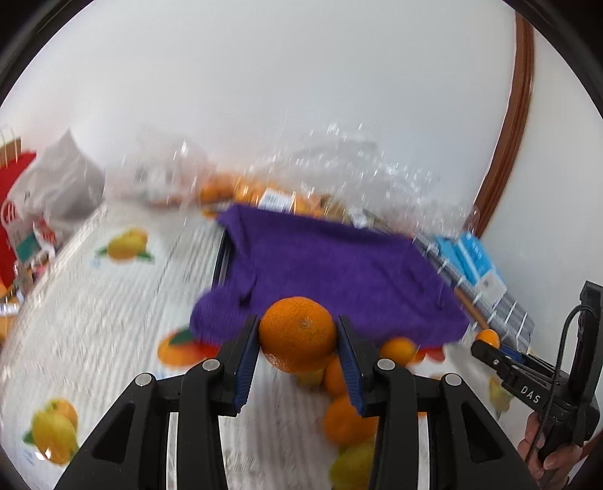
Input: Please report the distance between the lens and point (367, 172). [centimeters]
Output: 46.3 cm.
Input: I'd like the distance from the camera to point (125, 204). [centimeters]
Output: 30.6 cm.
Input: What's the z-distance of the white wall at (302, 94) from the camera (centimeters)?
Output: 38.1 cm.
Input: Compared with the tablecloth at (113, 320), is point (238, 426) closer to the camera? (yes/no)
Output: Yes.
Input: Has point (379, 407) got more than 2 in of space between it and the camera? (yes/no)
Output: Yes.
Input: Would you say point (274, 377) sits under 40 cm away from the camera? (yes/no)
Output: Yes.
